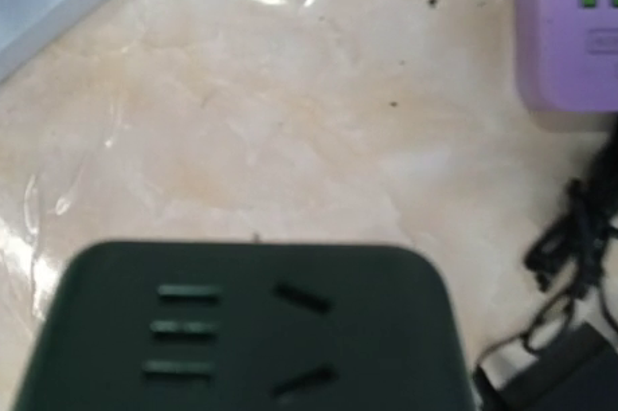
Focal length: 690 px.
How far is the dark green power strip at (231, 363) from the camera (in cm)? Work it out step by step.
True span: about 5.1 cm
Edge pixels: (30, 363), (464, 363)
Apparent span = 464 - 30 = 434 px
Distance from the camera = focal length * true span / apparent span = 690 * 5.1 / 434 = 8.1 cm
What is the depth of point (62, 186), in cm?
24.8
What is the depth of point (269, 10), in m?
0.228
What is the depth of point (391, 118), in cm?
22.5
